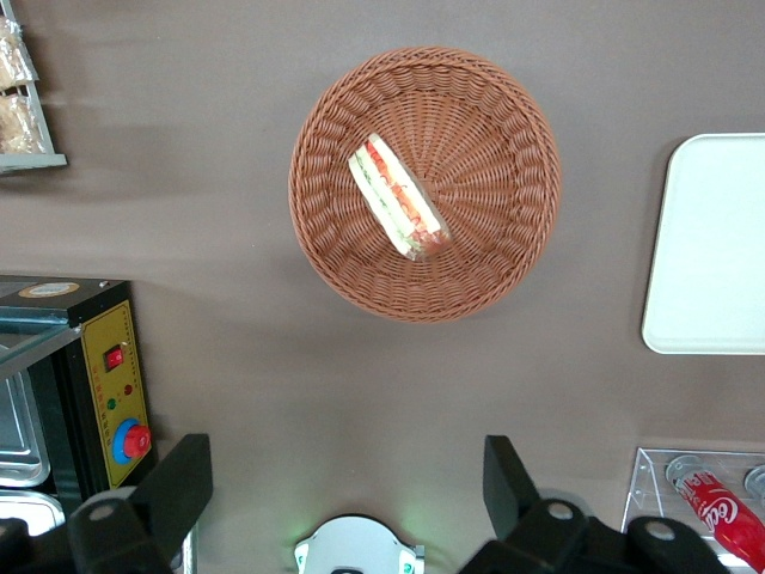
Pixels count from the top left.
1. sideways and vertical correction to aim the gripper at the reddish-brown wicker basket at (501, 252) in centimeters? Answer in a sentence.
The planar move that aligns the end effector with the reddish-brown wicker basket at (501, 252) is 15.1 centimetres right and 3.5 centimetres up.
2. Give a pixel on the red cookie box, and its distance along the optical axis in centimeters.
I can't see the red cookie box here.
